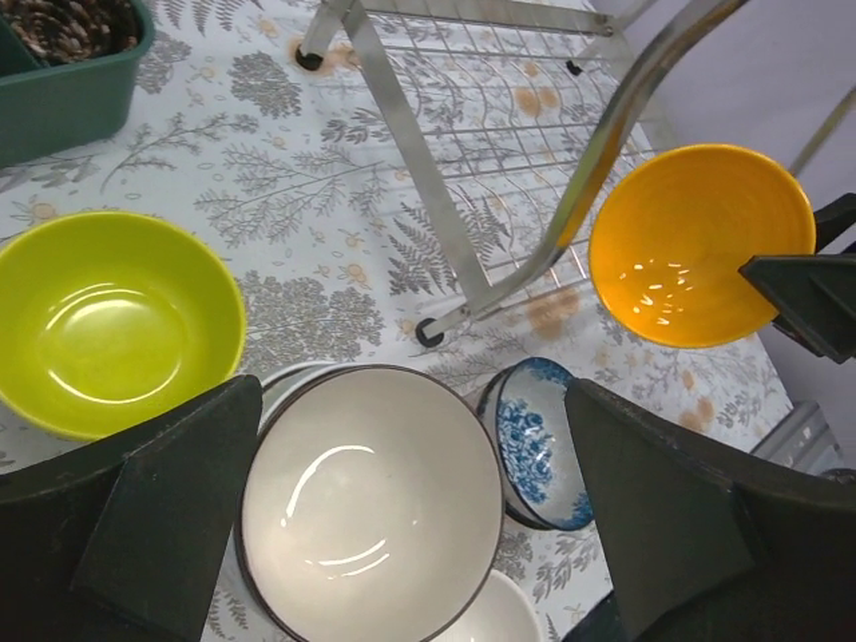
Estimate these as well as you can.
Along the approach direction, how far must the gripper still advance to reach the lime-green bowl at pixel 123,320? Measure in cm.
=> 9.8 cm.
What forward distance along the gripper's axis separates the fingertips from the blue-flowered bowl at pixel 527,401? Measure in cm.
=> 13.5 cm.
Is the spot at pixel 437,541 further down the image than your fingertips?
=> Yes.
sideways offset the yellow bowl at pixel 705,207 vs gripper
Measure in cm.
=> Right by 17.9 cm.
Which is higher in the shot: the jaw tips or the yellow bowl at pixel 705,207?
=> The yellow bowl at pixel 705,207.
